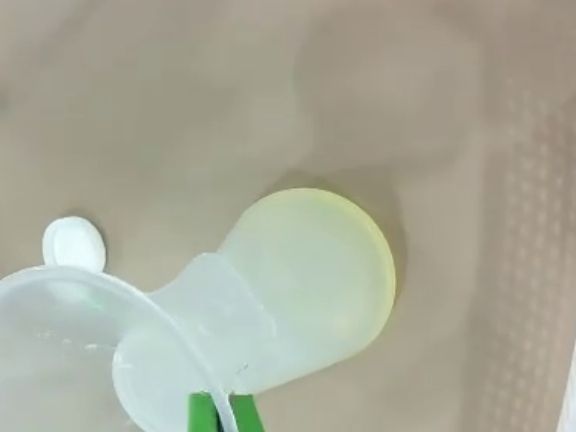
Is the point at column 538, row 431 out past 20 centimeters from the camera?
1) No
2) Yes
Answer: 2)
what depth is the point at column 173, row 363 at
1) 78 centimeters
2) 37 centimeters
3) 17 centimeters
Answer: 3)
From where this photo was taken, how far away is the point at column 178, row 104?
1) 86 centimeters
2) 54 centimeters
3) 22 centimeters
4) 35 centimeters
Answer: 4)
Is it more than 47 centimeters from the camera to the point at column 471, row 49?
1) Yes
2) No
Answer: 2)
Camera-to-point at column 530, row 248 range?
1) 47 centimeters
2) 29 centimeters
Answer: 2)
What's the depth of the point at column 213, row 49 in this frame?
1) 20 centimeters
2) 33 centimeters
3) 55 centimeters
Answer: 2)
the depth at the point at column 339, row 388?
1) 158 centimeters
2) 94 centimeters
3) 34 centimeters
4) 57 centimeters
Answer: 3)
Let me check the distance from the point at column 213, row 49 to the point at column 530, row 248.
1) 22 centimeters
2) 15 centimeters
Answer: 1)
